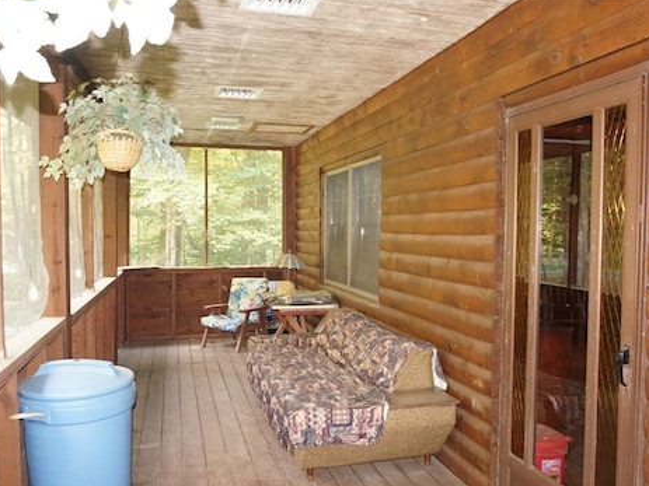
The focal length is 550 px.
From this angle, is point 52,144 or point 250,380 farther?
point 250,380

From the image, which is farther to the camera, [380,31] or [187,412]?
[187,412]

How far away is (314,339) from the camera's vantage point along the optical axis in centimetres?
460

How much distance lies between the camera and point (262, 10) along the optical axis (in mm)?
2836

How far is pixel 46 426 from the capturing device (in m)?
2.11

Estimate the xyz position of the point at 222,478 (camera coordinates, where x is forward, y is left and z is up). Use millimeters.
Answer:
(3085, 578, -1327)

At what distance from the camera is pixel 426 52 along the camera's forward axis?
11.3 ft

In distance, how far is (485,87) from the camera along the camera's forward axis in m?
2.98

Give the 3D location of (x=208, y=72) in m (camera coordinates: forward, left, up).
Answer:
(3.97, 0.84, 1.24)

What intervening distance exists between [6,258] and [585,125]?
2587mm

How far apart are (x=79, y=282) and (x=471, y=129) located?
119 inches

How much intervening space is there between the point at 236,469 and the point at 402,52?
2719 millimetres

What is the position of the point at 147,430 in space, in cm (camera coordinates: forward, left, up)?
(377, 122, -130)

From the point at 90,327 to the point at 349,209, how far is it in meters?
2.58

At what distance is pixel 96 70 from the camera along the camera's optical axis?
3.77m

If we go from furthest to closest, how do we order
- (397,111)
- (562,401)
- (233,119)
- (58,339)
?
(233,119) > (397,111) > (58,339) > (562,401)

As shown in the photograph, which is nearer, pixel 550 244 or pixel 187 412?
pixel 550 244

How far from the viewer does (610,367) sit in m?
2.17

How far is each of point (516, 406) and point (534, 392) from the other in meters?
0.18

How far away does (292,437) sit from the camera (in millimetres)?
2925

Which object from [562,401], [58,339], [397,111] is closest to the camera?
[562,401]

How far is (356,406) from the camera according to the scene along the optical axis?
3010 mm

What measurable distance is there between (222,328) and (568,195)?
444cm
